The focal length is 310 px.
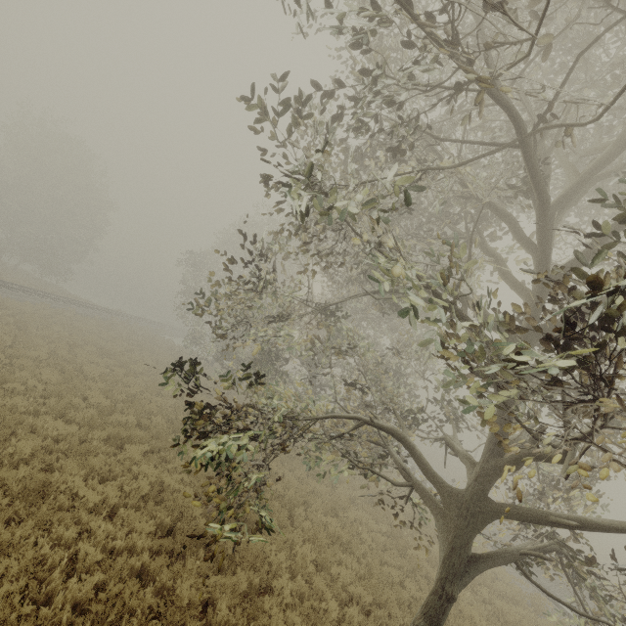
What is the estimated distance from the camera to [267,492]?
1030 cm

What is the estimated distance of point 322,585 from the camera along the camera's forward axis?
22.5 feet

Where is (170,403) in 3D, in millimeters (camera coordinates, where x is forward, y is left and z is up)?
(14695, 6682, -4248)

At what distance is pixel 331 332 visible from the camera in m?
8.64

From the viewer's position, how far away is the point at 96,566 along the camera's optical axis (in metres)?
5.06

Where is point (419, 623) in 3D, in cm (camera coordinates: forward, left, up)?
(509, -173, -505)

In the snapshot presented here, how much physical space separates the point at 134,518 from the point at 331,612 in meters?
4.39

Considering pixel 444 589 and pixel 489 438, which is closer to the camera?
pixel 444 589

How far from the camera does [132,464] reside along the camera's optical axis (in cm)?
834

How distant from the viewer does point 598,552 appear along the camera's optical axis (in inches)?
1128

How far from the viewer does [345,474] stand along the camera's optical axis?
276 inches

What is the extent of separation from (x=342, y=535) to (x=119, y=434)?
723 cm

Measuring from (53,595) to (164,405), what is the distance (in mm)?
10451

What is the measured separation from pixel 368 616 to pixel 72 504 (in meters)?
7.04

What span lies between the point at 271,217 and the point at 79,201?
73.8 ft

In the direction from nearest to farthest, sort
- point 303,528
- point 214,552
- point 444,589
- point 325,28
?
point 325,28, point 214,552, point 444,589, point 303,528

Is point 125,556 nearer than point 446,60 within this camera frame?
Yes

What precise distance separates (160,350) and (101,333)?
5.54 m

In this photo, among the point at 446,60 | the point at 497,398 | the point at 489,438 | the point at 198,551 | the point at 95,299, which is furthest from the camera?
the point at 95,299

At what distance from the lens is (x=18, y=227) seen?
32.2 metres

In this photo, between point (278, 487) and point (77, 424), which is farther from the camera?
point (278, 487)

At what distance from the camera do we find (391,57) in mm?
8516
